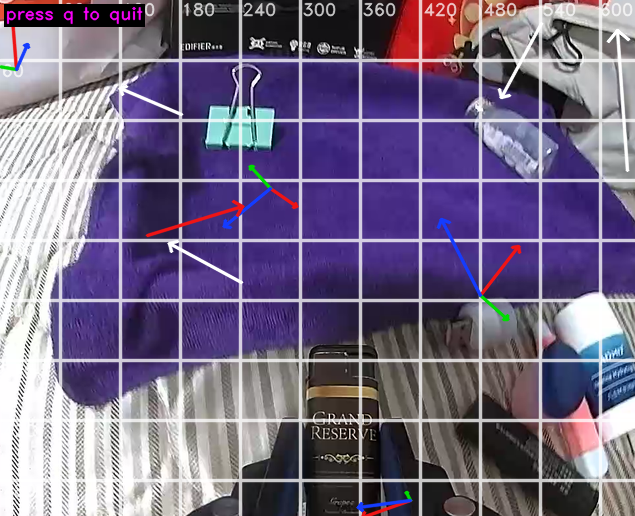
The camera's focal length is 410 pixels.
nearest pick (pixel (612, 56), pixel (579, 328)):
pixel (579, 328)
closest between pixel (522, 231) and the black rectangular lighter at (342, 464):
black rectangular lighter at (342, 464)
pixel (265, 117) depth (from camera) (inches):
10
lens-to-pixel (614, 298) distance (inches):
9
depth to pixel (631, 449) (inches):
6
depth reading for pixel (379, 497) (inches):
4
